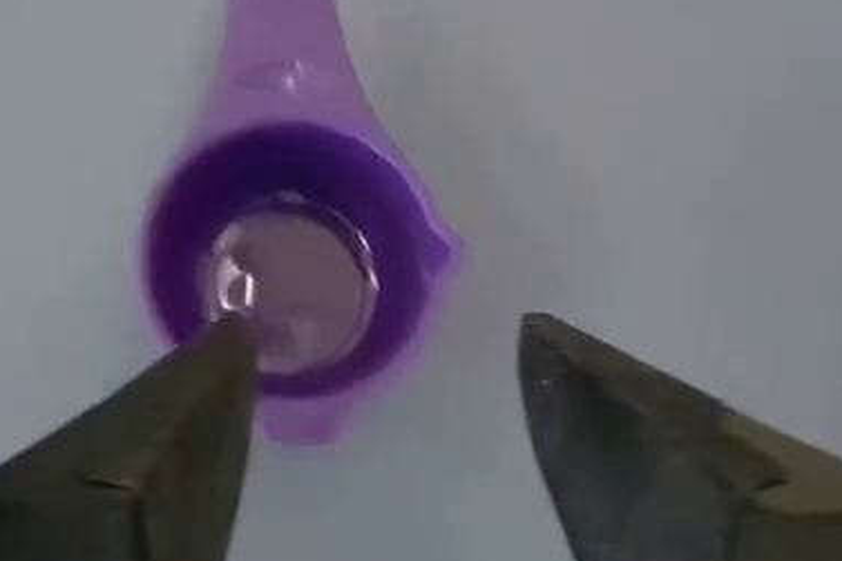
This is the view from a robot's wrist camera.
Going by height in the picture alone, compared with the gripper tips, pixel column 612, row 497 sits lower.
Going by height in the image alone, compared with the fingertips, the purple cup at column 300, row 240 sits higher.
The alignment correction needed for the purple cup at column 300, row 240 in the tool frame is 1.7 cm left and 2.3 cm down.
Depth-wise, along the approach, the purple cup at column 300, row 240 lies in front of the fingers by 10.0 cm.
